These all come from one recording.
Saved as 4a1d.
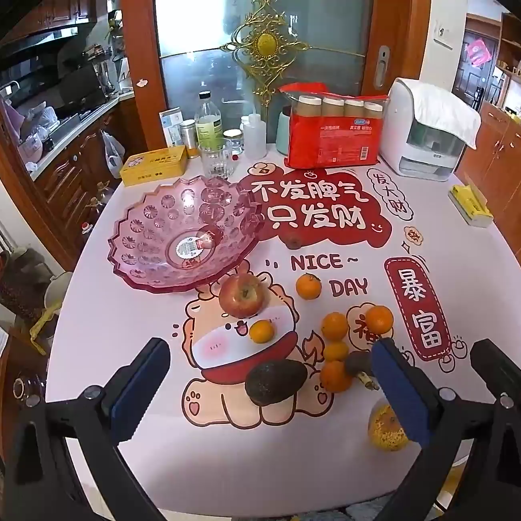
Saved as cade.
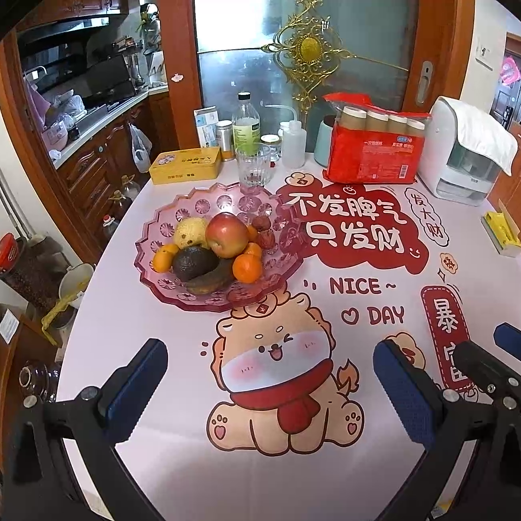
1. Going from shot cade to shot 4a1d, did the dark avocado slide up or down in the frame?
down
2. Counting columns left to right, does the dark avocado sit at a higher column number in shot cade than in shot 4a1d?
no
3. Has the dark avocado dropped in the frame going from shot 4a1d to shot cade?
no
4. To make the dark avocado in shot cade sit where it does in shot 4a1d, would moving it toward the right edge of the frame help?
yes
